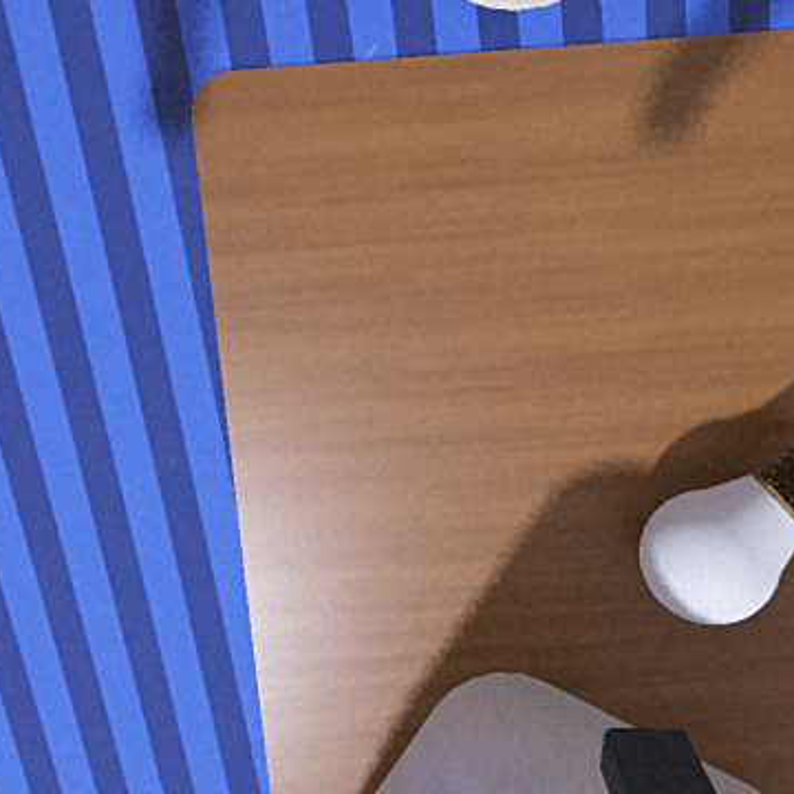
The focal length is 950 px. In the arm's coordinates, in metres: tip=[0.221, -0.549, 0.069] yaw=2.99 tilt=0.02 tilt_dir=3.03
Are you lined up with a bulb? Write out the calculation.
Bulb: at (742, 532)
Where the gripper would land: (294, 452)
Error right in the image ≈ 0.098 m
Error up in the image ≈ -0.007 m
Image right, in the arm's axes = (cos(yaw), sin(yaw)) = (cos(2.99), sin(2.99)) = (-0.989, 0.151)
Image up, in the arm's axes = (-sin(yaw), cos(yaw)) = (-0.151, -0.989)
Move = error right · image right + error up · image up = 0.098 · (-0.989, 0.151) + (-0.007) · (-0.151, -0.989) = (-0.096, 0.022) m
Target = tip + move = (0.221, -0.549) + (-0.096, 0.022) = (0.125, -0.527) m
Distance to move = √((-0.096)² + 0.022²) = 0.098 m
Lined up (within 0.02 m)? 0.098 ≥ 0.02, so no
